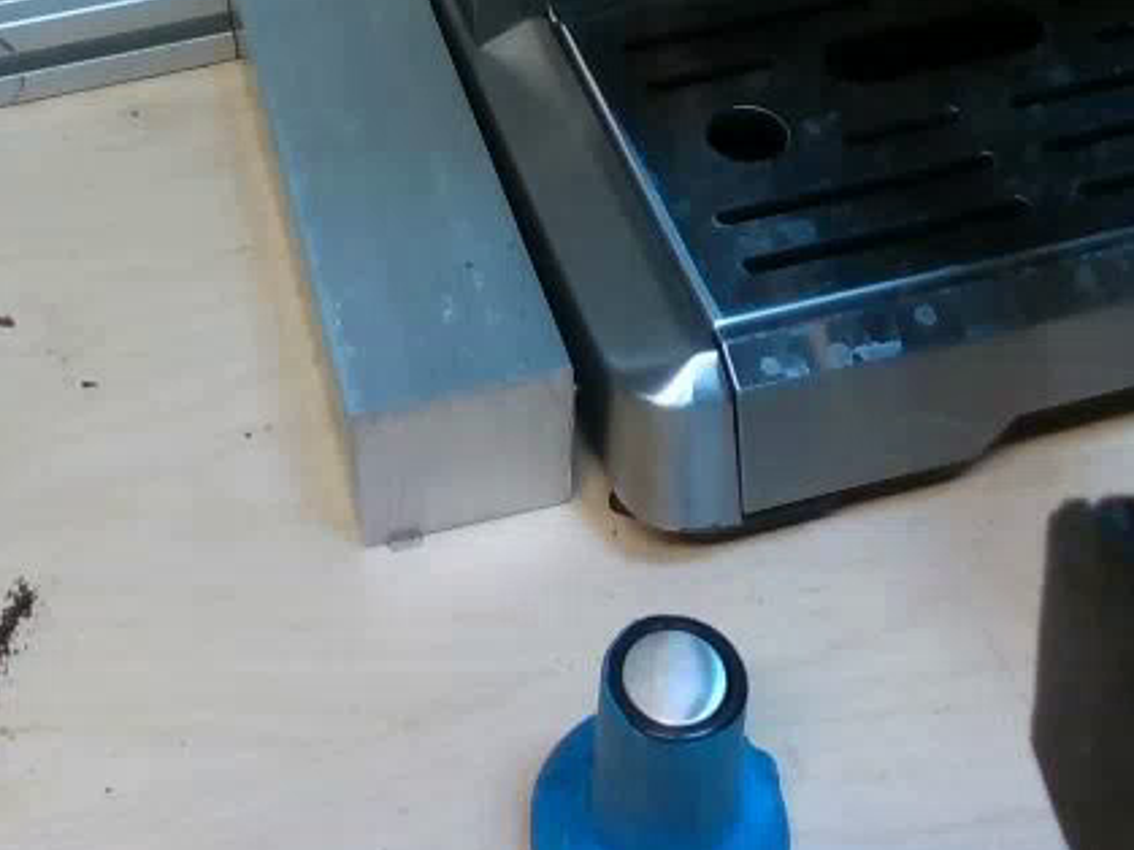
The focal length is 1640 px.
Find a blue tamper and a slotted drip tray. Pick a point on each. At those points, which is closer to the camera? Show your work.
Blue tamper: at (656, 791), depth ≈ 29.1 cm
Slotted drip tray: at (902, 109), depth ≈ 39.4 cm
Comparison: 29.1 < 39.4
Closer to the camera: blue tamper
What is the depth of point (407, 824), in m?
0.342
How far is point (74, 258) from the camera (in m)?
0.459
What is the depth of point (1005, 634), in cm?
36.1
